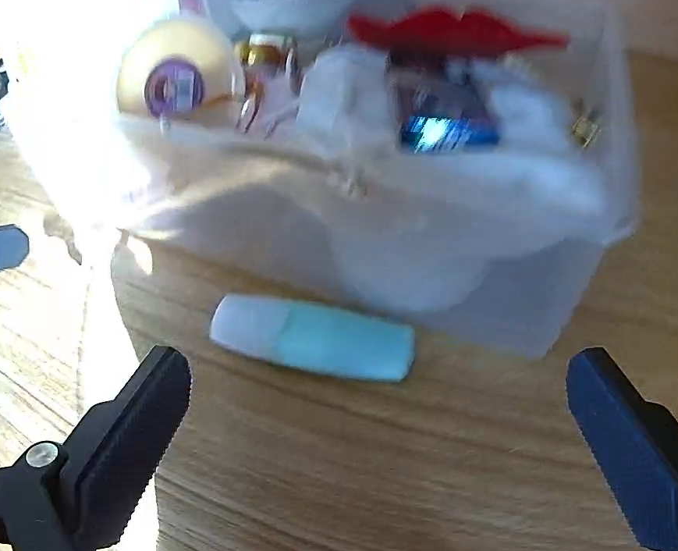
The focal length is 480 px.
Input: Depth to the little bottle near (318, 339), please.
Output: approximately 16.2 centimetres
Input: Between the spot at pixel (279, 368) and the spot at pixel (242, 94), which is nearer the lens?
Output: the spot at pixel (279, 368)
Input: distance from camera to the spot at pixel (382, 357)?
Output: approximately 15.6 centimetres
Input: What's the camera's distance to the spot at pixel (524, 373)?
Output: approximately 15.6 centimetres
Input: how much farther is the spot at pixel (336, 67) compared to the spot at pixel (534, 202)
Output: approximately 4.8 centimetres
Input: What is the distance between the spot at pixel (242, 94) and the little bottle near (318, 339), measured point to point?
Output: approximately 11.4 centimetres
Input: What's the camera's distance to the spot at pixel (33, 396)?
Output: approximately 17.1 centimetres
